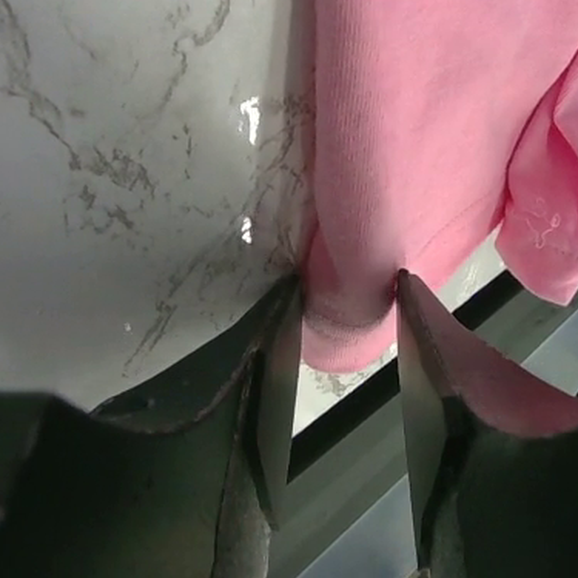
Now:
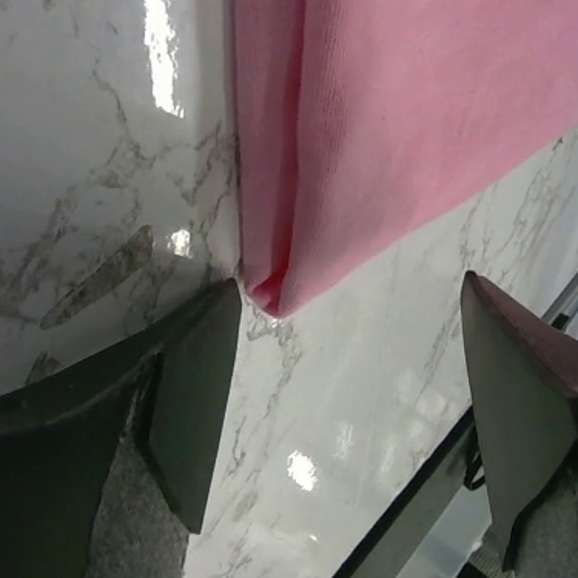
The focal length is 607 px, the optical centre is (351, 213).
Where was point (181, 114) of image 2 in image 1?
moved
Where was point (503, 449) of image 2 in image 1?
on the gripper
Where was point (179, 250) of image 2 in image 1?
moved
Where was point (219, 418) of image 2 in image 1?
on the gripper
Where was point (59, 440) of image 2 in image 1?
on the gripper
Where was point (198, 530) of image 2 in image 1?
on the gripper
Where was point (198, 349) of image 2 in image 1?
on the gripper
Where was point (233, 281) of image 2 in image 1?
on the gripper
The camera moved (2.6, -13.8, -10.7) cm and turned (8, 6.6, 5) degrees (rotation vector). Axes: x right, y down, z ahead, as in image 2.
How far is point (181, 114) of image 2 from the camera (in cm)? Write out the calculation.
Same point in image 1: it moved, so can't triangulate
Depth by eye ≈ 11.6 cm
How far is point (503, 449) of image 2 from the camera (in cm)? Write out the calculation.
Same point in image 1: it moves with the camera, so can't triangulate
Depth by eye ≈ 10.8 cm
